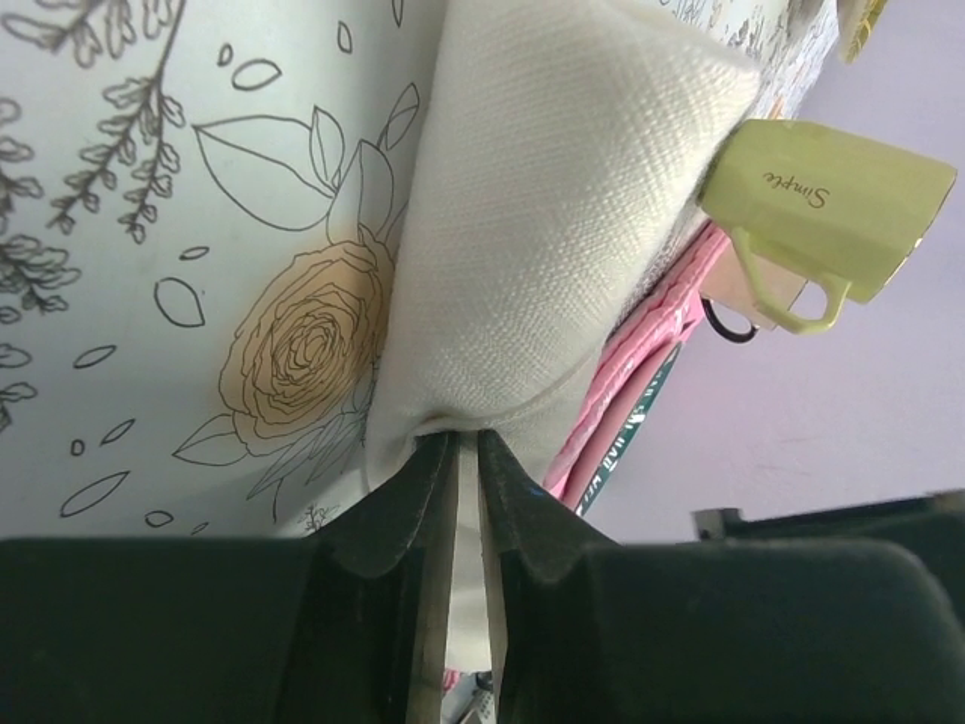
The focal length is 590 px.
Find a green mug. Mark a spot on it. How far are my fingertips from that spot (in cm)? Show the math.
Where the fingertips would meet: at (465, 439), depth: about 14.9 cm
Green mug: at (825, 202), depth: about 31.5 cm
Forward = object depth - fingertip depth = 31.5 - 14.9 = 16.6 cm
Right of the fingertips: about 19.3 cm
Down from the fingertips: about -10.7 cm
Distance = sqrt(forward^2 + right^2 + down^2) = sqrt(16.6^2 + 19.3^2 + (-10.7)^2) = 27.6 cm
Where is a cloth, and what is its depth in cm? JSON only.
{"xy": [581, 113], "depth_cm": 8.5}
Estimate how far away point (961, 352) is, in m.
0.67
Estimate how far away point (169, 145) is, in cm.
6.1
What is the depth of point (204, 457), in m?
0.09
